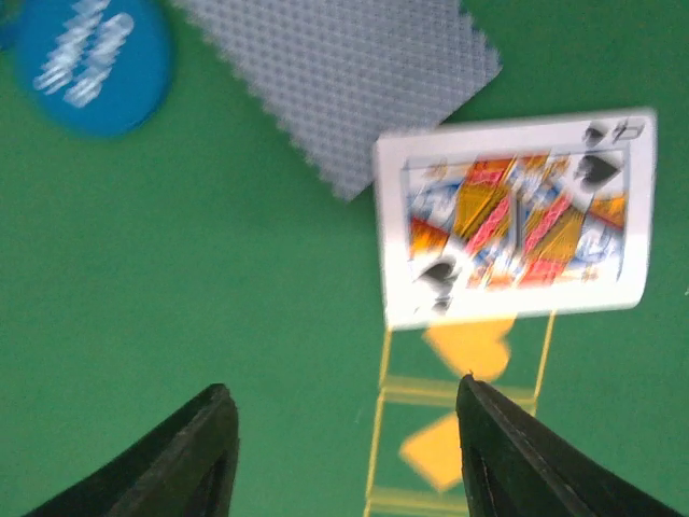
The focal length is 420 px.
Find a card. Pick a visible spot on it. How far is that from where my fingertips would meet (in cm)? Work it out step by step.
Where the fingertips would meet: at (348, 405), depth ≈ 9.6 cm
Card: at (512, 215), depth ≈ 13.2 cm
Forward = object depth − fingertip depth = 13.2 − 9.6 = 3.6 cm
Right of the fingertips ≈ 5.2 cm
Down from the fingertips ≈ -4.7 cm
Total distance = √(forward² + right² + down²) = √(3.6² + 5.2² + (-4.7)²) = 7.9 cm
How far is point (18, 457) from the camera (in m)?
0.16
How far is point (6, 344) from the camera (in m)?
0.15
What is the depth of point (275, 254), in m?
0.14
